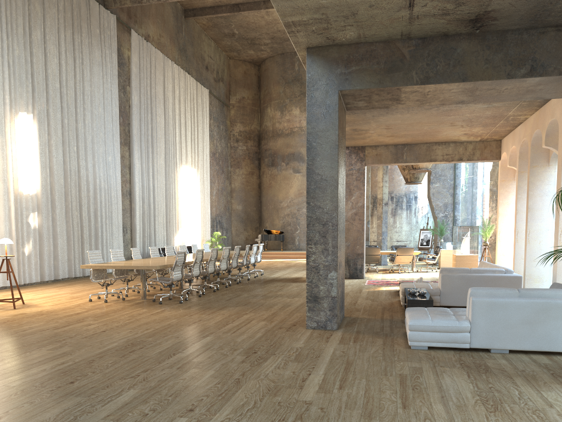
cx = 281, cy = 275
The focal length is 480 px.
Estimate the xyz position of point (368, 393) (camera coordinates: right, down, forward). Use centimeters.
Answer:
(74, 99, 410)

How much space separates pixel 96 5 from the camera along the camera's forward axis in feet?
50.1

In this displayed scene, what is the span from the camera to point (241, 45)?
26370 mm

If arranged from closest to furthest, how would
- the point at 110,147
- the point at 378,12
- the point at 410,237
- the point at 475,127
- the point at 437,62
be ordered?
the point at 378,12 → the point at 437,62 → the point at 475,127 → the point at 110,147 → the point at 410,237

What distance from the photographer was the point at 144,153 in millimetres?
18266

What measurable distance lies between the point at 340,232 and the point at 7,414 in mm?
4759

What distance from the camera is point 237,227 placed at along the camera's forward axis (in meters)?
29.3

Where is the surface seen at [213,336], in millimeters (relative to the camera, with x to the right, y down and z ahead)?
(-894, 793, 6413)

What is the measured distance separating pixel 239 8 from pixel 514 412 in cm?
2238

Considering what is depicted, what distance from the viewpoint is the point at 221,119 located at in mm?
27173

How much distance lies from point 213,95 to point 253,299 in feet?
62.5

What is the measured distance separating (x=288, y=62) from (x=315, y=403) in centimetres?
2697

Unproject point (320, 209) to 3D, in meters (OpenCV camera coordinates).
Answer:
(0.55, -0.93, 6.67)

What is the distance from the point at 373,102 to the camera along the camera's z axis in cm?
708

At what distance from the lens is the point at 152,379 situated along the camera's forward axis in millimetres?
4495

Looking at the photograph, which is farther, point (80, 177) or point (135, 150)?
point (135, 150)

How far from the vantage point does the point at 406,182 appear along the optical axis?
22660 mm

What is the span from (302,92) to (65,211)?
692 inches

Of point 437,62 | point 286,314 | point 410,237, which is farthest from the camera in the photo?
point 410,237

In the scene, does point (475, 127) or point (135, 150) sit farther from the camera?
point (135, 150)

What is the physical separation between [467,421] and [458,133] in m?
10.4

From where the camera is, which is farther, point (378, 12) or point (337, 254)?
point (337, 254)

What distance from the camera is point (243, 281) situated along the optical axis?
13.8 m
